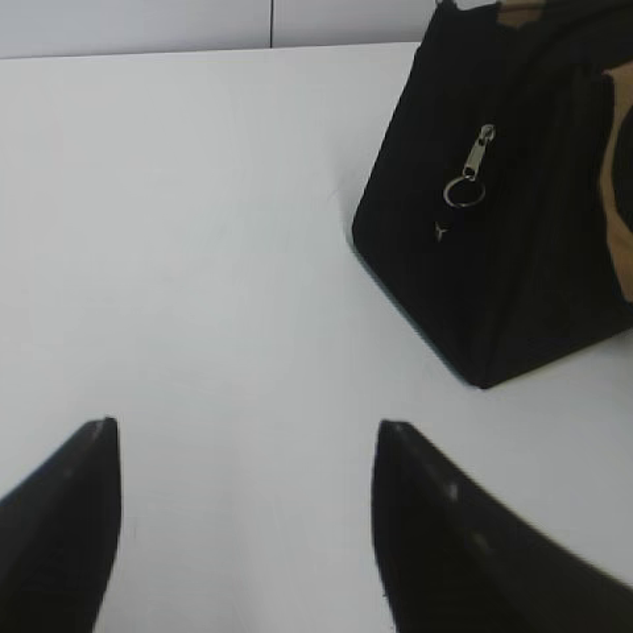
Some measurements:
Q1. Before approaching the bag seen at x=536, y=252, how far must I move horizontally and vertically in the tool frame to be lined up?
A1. Right 6.3 inches / down 1.3 inches

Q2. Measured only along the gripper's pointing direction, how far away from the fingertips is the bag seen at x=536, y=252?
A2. 9.3 inches

